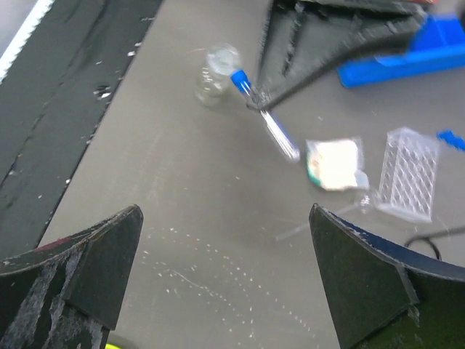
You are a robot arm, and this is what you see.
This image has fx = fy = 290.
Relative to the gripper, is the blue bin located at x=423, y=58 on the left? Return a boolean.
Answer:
false
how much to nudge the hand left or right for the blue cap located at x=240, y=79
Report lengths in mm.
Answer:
right 10 mm
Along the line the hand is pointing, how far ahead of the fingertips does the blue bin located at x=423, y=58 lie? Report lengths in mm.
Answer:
roughly 319 mm
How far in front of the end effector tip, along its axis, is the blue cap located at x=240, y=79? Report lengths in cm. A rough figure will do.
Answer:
roughly 13 cm
